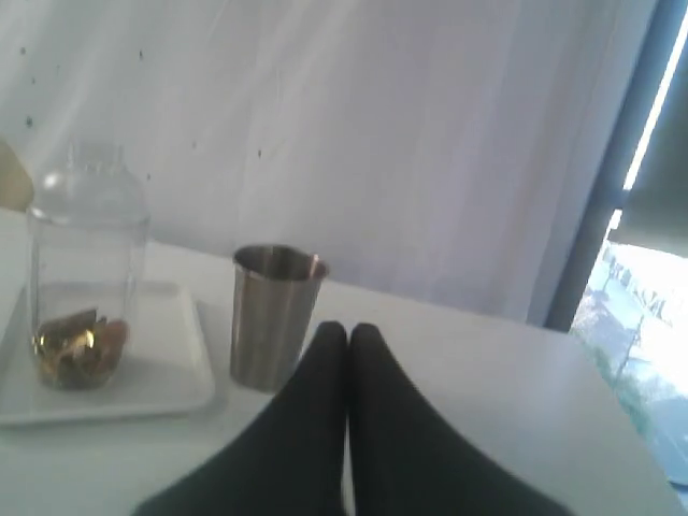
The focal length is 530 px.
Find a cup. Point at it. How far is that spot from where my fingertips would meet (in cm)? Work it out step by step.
Where the fingertips would meet: pixel (349, 383), depth ≈ 12.0 cm
Cup: pixel (266, 332), depth ≈ 45.7 cm
Forward = object depth - fingertip depth = 45.7 - 12.0 = 33.7 cm
Right of the fingertips ≈ -6.8 cm
Down from the fingertips ≈ 5.1 cm
Distance = √(forward² + right² + down²) = √(33.7² + (-6.8)² + 5.1²) = 34.8 cm
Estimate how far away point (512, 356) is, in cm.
64.1
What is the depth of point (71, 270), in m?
0.408
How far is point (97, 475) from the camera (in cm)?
36.4
